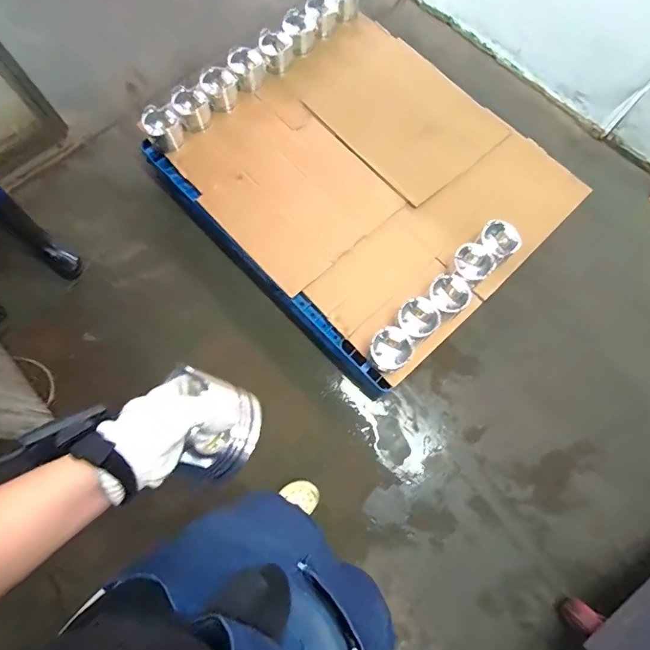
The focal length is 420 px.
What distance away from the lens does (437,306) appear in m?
1.165

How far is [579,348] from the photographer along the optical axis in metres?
1.339

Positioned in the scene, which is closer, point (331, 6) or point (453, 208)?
point (453, 208)

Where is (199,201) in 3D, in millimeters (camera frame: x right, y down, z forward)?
(-390, -388, 1314)

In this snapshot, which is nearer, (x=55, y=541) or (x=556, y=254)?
(x=55, y=541)

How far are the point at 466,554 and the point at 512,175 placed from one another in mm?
1148

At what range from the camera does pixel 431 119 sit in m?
1.336

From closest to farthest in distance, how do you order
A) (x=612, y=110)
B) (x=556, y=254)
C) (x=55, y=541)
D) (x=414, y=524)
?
(x=55, y=541)
(x=414, y=524)
(x=556, y=254)
(x=612, y=110)

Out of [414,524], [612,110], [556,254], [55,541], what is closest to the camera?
[55,541]

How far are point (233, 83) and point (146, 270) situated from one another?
0.732m

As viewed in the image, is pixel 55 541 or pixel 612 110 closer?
pixel 55 541

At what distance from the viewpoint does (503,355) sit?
145.5 cm

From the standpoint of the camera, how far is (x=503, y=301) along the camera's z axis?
1.439m

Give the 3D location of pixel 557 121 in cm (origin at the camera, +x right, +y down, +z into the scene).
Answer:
(90.2, -78.8, 156.7)

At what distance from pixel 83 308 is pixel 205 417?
52.26 inches

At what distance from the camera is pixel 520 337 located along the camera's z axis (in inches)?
56.22

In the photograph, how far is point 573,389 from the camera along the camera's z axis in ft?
4.402

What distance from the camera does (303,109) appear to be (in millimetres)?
1397

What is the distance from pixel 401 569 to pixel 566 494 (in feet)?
1.852

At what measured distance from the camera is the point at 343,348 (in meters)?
1.231

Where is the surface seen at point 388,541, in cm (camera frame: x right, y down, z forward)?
(18.1, 60.8, 119.3)

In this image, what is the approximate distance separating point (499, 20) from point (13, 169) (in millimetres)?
1988

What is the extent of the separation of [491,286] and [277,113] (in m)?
0.899
